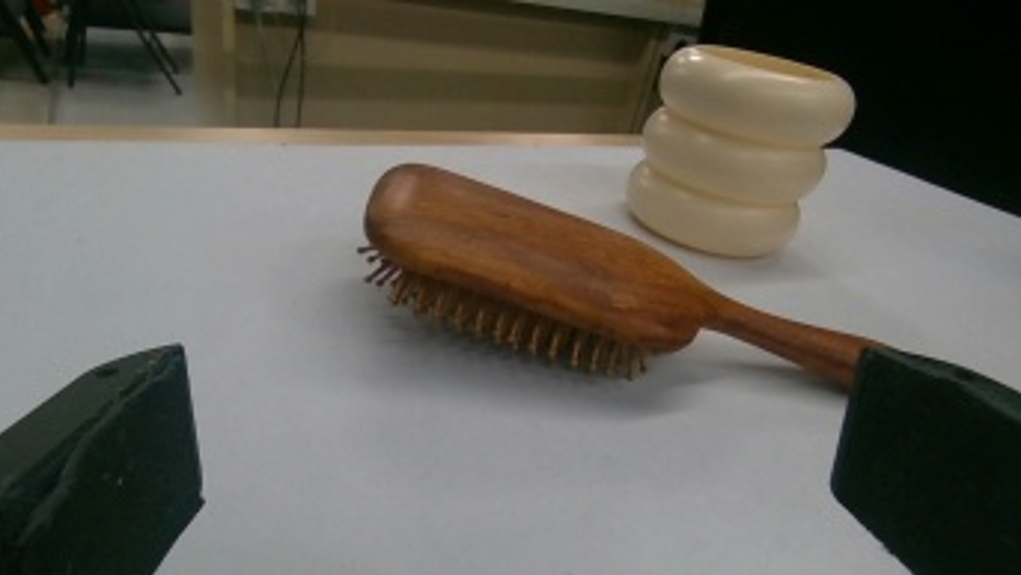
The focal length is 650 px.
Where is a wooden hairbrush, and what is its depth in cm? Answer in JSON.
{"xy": [528, 275], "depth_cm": 22.2}
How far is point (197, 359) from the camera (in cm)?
22.2
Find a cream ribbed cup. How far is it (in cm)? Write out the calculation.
Pixel: (751, 114)
Edge pixels: (646, 123), (819, 178)
Apparent size = √((819 − 646)² + (178 − 123)²) = 182 px
True size ≈ 9.9 cm
Distance = focal length × true size / apparent size = 650 × 9.9 / 182 = 35.4 cm
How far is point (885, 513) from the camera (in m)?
0.089
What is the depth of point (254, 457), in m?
0.188
